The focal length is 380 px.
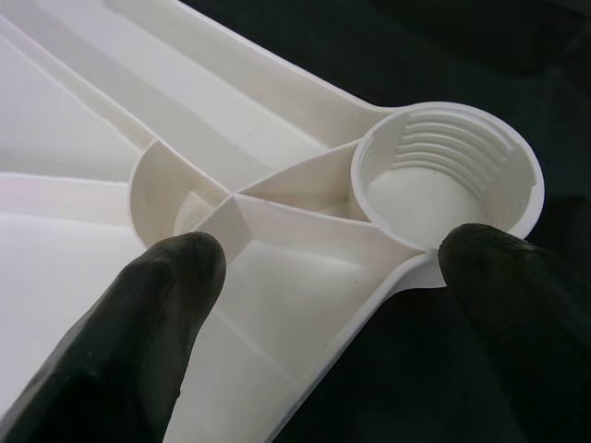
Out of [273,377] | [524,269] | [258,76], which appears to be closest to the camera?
[524,269]

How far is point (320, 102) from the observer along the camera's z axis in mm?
162

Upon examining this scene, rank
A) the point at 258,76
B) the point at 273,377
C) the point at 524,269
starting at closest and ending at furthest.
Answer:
the point at 524,269 < the point at 273,377 < the point at 258,76

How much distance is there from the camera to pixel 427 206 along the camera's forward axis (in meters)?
0.141

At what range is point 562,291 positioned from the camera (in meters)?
0.063

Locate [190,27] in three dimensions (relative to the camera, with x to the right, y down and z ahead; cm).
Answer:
(-5.7, -10.1, 19.3)

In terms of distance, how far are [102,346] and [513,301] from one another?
72mm

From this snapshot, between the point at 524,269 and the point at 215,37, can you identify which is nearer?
the point at 524,269

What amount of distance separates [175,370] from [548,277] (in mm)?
72

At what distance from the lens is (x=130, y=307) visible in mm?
61

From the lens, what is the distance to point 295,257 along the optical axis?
14.4cm

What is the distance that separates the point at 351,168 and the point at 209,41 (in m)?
0.113

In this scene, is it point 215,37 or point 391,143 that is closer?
point 391,143

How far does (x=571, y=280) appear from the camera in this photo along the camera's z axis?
0.064m

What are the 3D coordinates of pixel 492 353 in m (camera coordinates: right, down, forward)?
(0.039, 0.027, 0.077)

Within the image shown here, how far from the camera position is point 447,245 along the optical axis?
95 millimetres

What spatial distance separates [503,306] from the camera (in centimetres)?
7.4

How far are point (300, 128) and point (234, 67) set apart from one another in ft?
0.158

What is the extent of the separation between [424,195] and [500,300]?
0.241ft

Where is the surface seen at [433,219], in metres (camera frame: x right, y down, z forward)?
(0.049, -0.001, 0.139)

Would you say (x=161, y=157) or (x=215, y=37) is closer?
(x=161, y=157)

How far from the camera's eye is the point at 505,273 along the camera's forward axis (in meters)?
0.074

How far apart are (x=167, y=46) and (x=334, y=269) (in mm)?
159
